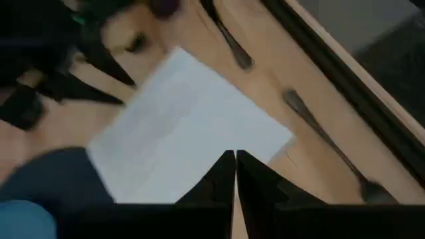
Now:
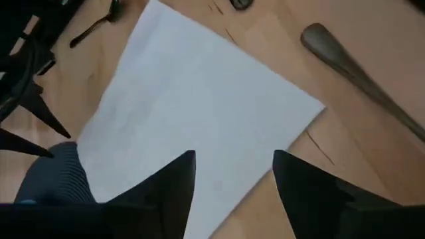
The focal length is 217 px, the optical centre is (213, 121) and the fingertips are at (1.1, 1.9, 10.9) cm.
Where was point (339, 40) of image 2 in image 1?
[303, 100]
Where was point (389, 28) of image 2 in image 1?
[328, 99]
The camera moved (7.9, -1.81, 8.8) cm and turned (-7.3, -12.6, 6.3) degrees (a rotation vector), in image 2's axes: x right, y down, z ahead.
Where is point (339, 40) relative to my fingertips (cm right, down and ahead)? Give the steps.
In image 1: (303, 100)
Lens distortion: small
Without the rotation = (303, 100) rotated by (7.3, 12.6, -6.3) degrees = (364, 53)
Disparity in x = 364 - 339 = 25 px
Pixels from centre = 364 - 213 = 151 px
Depth = (focal length · move right - pixels from centre · move ahead) / disparity = (217 · 7.9 - 151 · 8.8) / 25 = (1714.3 - 1328.8) / 25 = 385.5 / 25 = 15.4 cm
Right of the camera ≈ 9.1 cm
Down from the camera ≈ -5.9 cm
From the fingertips = (right, down, depth) - fingertips = (9.1, -5.9, 15.4) - (1.1, 1.9, 10.9) = (8.0, -7.8, 4.5) cm
Would the fingertips close on that exact spot? no
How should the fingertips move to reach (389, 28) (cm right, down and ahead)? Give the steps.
In image 1: (328, 99)
Lens distortion: small, but the point shifts too little to triangulate reliably
Depth by eye ≈ 14.4 cm
Right of the camera ≈ 11.8 cm
Down from the camera ≈ -6.3 cm
From the fingertips = (right, down, depth) - fingertips = (11.8, -6.3, 14.4) - (1.1, 1.9, 10.9) = (10.7, -8.2, 3.5) cm
Would the fingertips close on that exact spot? no
